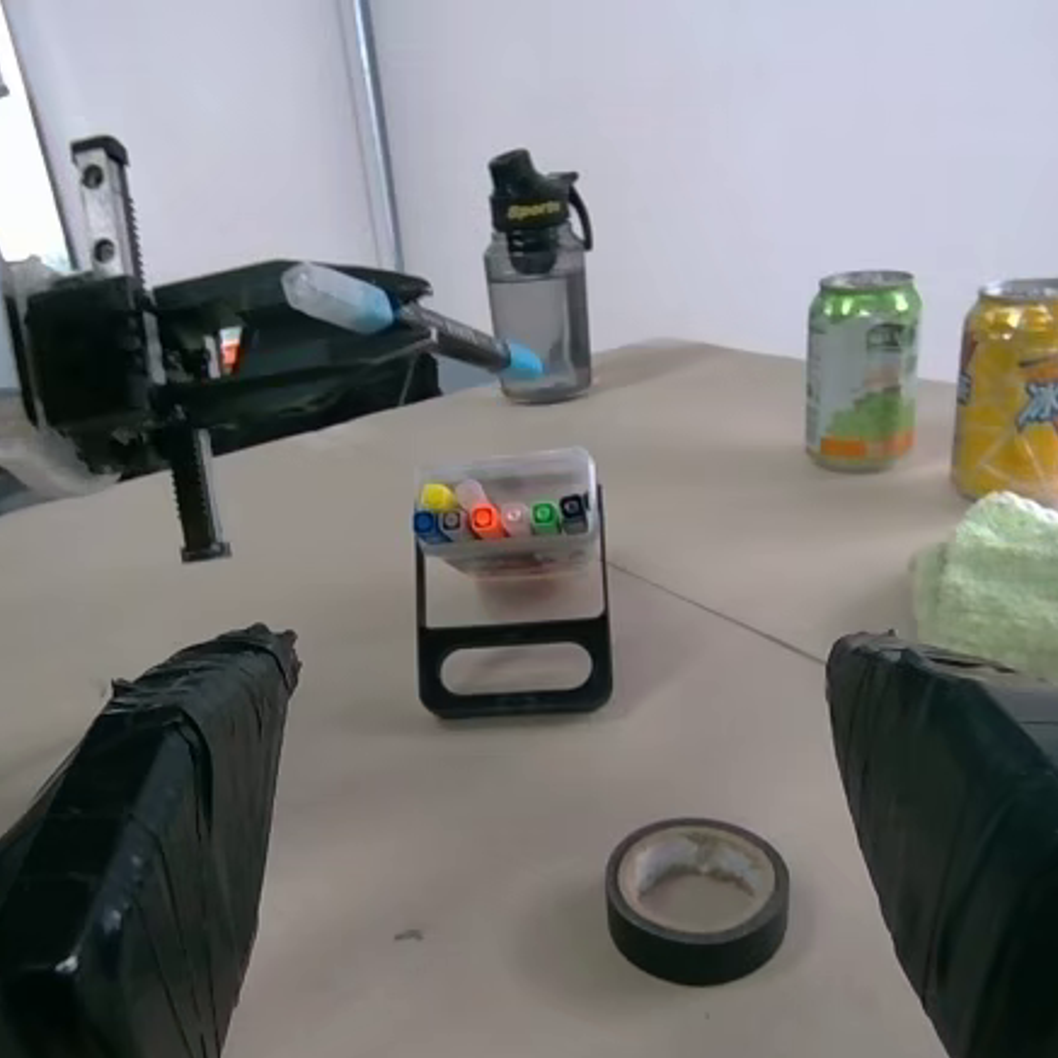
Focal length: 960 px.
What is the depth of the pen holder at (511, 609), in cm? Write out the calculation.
Real size ~ 10.0 cm
Edges: (503, 457), (518, 714)
Size in the image = sqrt((518 - 503)**2 + (714 - 457)**2) = 257 px
Distance from the camera = focal length * real size / size in the image = 960 * 10.0 / 257 = 37.4 cm
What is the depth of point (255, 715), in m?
0.09
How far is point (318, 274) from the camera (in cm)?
26.1
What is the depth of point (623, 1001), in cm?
25.5
